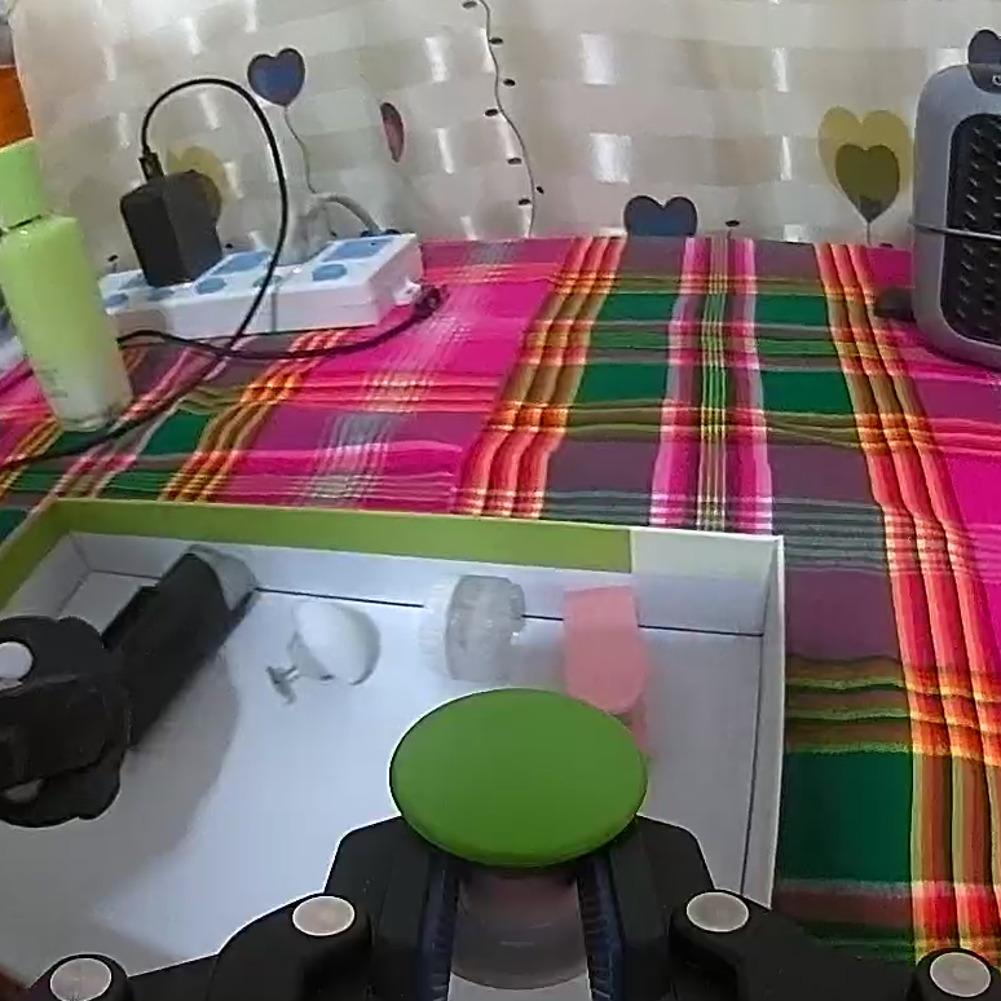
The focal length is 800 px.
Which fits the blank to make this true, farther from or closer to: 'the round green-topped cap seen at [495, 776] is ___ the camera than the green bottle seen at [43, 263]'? closer to
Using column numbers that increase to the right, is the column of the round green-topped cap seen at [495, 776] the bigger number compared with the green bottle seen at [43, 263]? yes
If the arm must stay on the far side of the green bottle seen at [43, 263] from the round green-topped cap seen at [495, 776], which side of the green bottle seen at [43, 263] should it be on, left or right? left
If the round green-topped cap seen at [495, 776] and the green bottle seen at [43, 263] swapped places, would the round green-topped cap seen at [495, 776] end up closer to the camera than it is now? no
